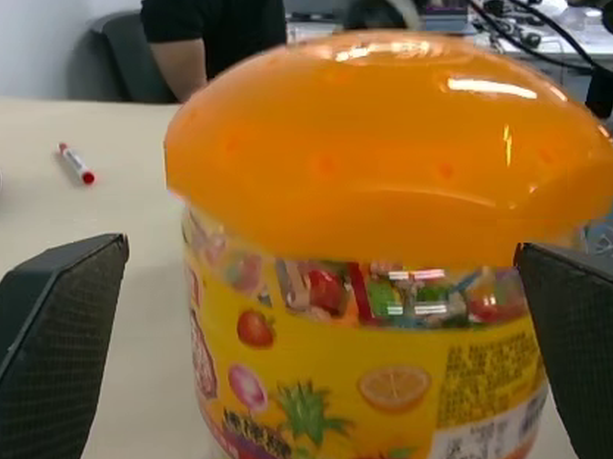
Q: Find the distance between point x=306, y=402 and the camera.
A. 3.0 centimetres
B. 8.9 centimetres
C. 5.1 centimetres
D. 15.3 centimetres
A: D
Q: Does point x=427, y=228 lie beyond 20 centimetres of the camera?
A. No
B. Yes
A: A
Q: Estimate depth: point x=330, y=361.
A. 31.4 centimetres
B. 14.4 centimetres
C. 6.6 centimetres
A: B
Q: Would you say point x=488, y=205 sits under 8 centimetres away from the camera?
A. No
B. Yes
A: A
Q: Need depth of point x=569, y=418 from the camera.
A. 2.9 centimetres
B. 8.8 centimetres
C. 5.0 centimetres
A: B
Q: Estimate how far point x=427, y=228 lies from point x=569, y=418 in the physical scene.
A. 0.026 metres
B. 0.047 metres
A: B
